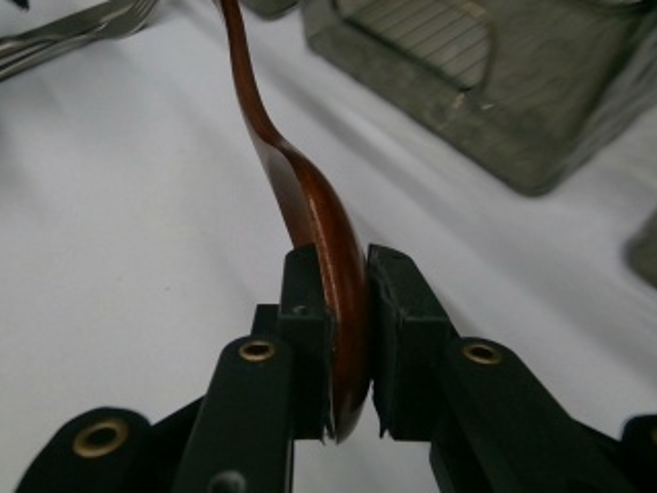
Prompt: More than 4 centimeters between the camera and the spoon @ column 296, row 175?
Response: yes

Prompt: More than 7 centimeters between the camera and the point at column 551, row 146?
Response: yes

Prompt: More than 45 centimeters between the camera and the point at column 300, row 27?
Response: no

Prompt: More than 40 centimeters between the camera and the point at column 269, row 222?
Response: no

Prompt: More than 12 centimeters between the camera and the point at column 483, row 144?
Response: yes

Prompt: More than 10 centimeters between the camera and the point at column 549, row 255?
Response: yes

